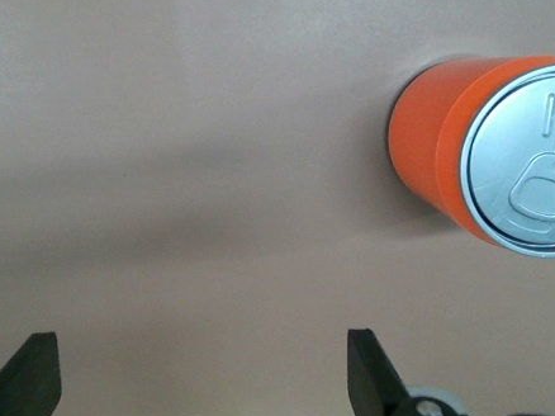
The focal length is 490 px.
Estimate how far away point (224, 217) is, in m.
0.643
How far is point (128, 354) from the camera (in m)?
0.691
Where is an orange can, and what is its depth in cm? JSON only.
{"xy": [518, 145], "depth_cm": 41.1}
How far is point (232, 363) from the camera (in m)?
0.686
